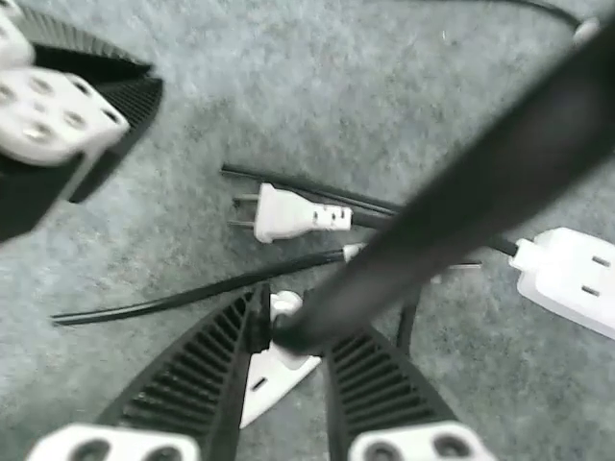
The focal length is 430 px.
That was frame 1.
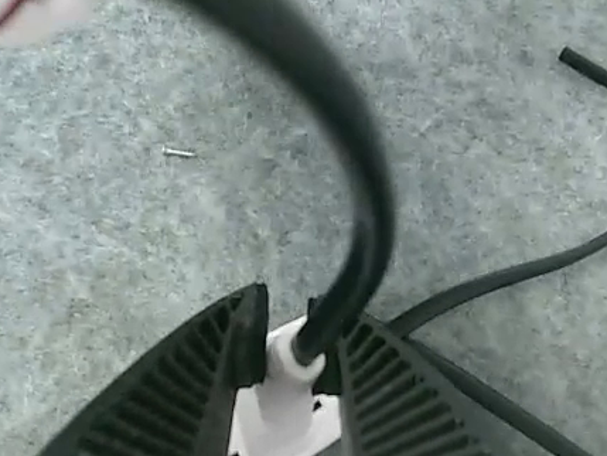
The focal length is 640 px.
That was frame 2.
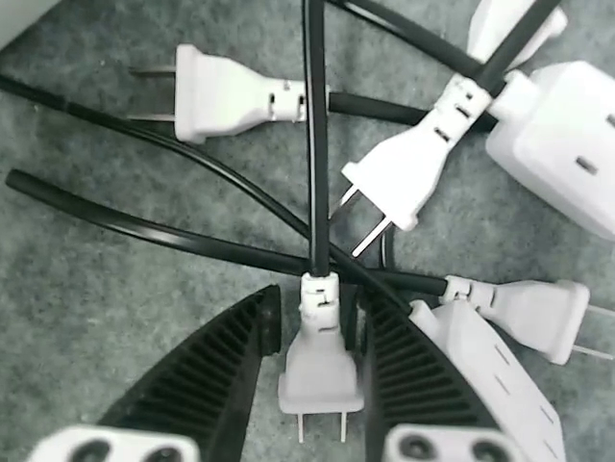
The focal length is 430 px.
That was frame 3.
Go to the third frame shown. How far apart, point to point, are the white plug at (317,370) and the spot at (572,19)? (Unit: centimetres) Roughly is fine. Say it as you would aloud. twelve centimetres
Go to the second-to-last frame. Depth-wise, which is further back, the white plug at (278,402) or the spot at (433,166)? the spot at (433,166)
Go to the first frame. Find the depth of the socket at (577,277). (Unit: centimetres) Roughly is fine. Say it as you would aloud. sixteen centimetres
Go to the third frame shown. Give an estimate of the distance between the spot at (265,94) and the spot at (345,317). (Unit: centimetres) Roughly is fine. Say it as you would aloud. seven centimetres
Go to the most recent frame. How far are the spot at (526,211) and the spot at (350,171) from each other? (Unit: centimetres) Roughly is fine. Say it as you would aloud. six centimetres
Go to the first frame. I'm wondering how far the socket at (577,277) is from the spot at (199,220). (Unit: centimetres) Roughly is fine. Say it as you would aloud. fifteen centimetres
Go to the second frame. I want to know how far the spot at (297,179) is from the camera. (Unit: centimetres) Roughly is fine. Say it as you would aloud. nineteen centimetres
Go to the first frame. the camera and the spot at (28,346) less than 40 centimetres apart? yes
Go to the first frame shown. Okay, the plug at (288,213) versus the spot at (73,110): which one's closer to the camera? the spot at (73,110)
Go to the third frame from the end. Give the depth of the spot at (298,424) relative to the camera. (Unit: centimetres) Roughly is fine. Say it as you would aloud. seventeen centimetres
